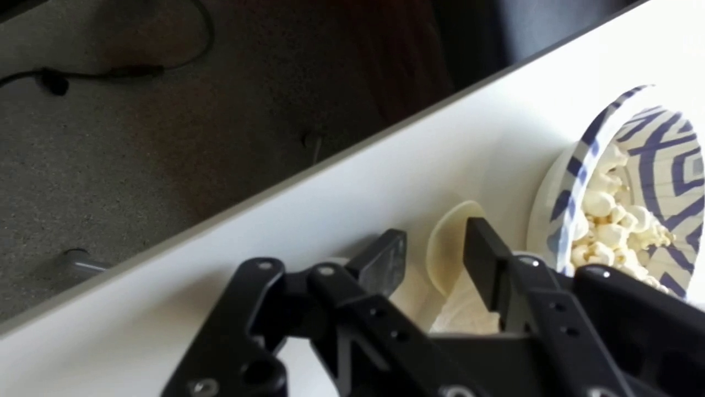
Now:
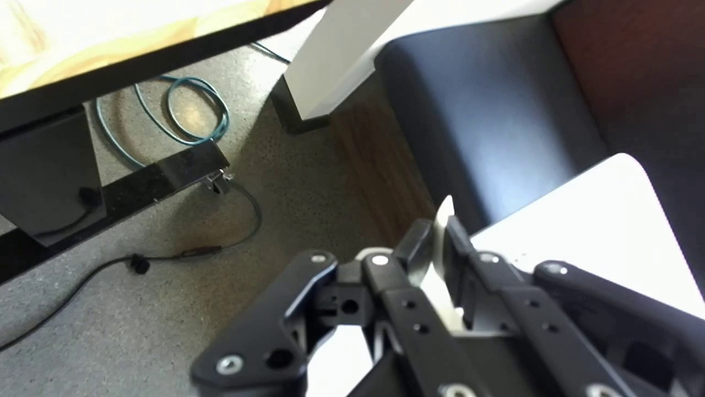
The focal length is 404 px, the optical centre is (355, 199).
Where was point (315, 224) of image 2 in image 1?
[284, 47]
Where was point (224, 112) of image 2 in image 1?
out of view
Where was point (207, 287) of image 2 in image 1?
[150, 117]
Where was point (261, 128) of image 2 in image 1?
out of view
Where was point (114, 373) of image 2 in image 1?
[47, 209]
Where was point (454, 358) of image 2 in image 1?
on the gripper
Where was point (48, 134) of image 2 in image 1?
out of view
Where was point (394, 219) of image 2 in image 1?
[382, 47]
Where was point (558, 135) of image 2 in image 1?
out of view
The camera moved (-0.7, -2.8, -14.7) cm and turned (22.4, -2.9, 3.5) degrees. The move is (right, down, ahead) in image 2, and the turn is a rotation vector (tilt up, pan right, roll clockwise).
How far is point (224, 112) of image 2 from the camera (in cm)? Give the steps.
Match in image 1: out of view, so can't triangulate
Depth ≈ 102.4 cm
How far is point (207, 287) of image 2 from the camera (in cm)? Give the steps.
Match in image 1: (150, 117)
Lens distortion: small
Corrected for the turn = (150, 117) rotated by (-22.4, 2.9, -3.5) degrees = (175, 289)
Parallax in x = 175 - 207 = -32 px
Pixels from centre = 175 - 355 = -180 px
Depth = (focal length · move right - pixels from centre · move ahead) / parallax = (404 · (-0.7) - (-180) · (-14.7)) / (-32) = (-282.8 - 2646) / (-32) = -2928.8 / (-32) = 91.5 cm
